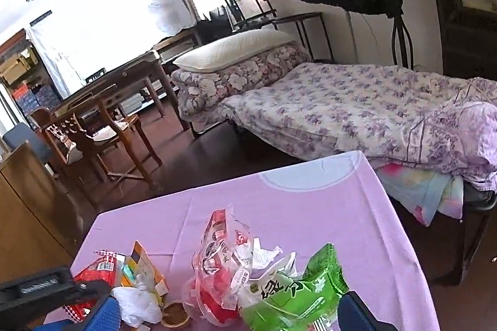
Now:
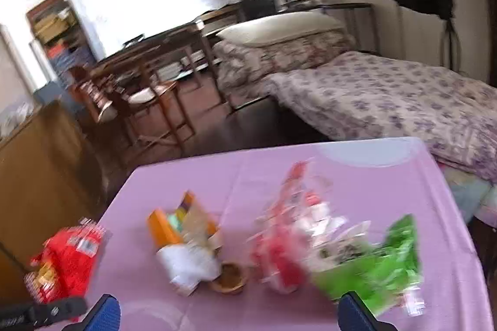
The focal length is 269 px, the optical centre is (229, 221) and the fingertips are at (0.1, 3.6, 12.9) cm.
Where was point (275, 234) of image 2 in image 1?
[203, 278]
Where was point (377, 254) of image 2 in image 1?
[294, 287]
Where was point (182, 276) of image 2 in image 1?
[132, 320]
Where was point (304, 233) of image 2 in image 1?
[230, 273]
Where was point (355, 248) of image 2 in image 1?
[276, 283]
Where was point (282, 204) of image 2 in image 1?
[207, 249]
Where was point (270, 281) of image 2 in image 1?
[207, 318]
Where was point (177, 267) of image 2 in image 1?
[126, 312]
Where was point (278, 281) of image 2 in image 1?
[213, 318]
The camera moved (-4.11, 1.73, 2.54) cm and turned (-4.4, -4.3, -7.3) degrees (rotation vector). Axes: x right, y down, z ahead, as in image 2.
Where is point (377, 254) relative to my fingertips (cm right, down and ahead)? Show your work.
In image 1: (294, 287)
Lens distortion: too large to triangulate
Estimated depth ≈ 14.7 cm
Right of the camera ≈ 9.1 cm
Down from the camera ≈ 2.0 cm
From the fingertips = (right, down, depth) - fingertips = (9.1, 2.0, 14.7) - (0.1, 3.6, 12.9) = (9.0, -1.6, 1.8) cm
Between the fingers? no
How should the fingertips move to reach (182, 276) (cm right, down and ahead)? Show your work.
In image 1: (132, 320)
Lens distortion: too large to triangulate
Estimated depth ≈ 20.8 cm
Right of the camera ≈ -3.8 cm
Down from the camera ≈ 4.4 cm
From the fingertips = (right, down, depth) - fingertips = (-3.8, 4.4, 20.8) - (0.1, 3.6, 12.9) = (-3.9, 0.8, 7.9) cm
Between the fingers? no
